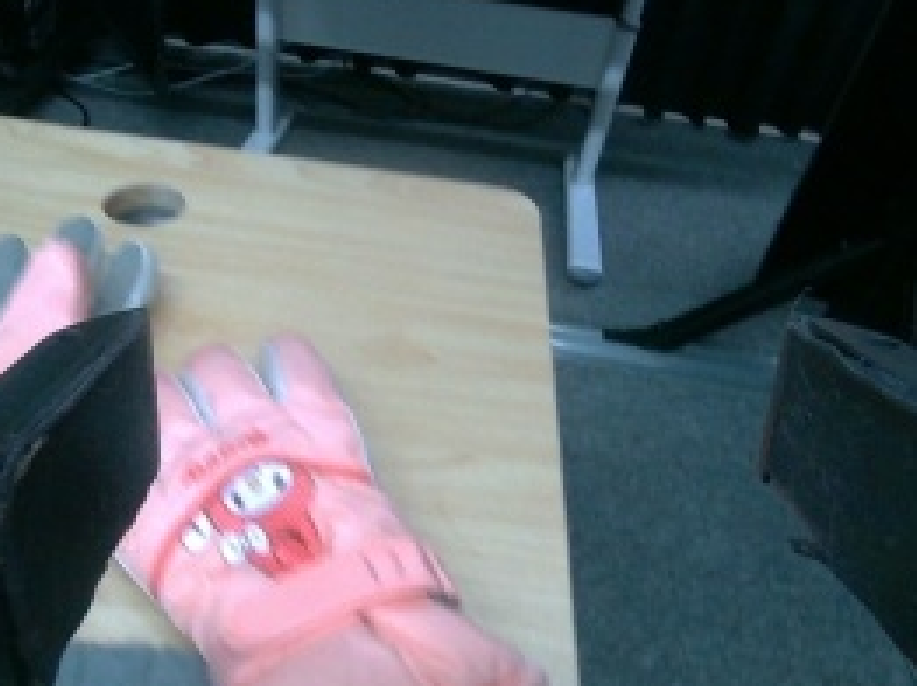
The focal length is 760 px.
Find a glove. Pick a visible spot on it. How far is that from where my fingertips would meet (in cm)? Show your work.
Where the fingertips would meet: pixel (444, 362), depth: about 11.2 cm
Glove: pixel (288, 572), depth: about 23.9 cm
Forward = object depth - fingertip depth = 23.9 - 11.2 = 12.7 cm
Right of the fingertips: about -3.9 cm
Down from the fingertips: about 7.3 cm
Straight-line distance = sqrt(forward^2 + right^2 + down^2) = sqrt(12.7^2 + (-3.9)^2 + 7.3^2) = 15.2 cm
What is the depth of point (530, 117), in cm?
203.1
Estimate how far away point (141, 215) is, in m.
0.47
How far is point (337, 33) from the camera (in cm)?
161.3
